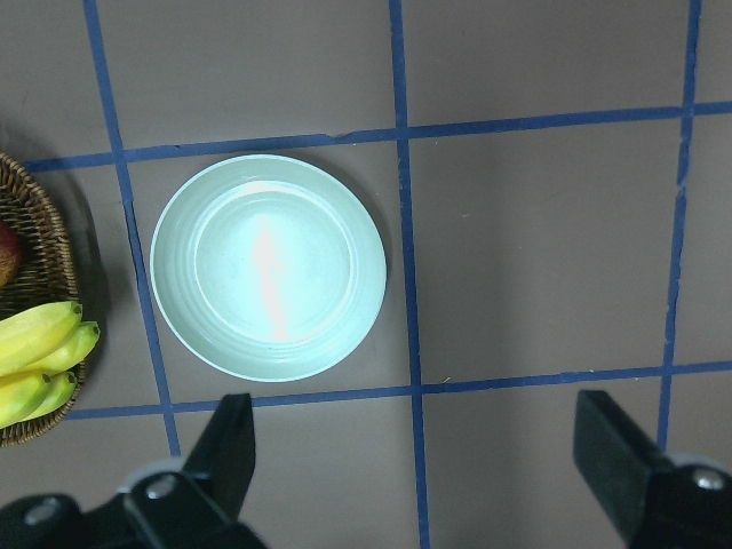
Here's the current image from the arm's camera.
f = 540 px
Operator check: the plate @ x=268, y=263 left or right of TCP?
Left

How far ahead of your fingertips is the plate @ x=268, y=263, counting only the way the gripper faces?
Approx. 30.8 centimeters

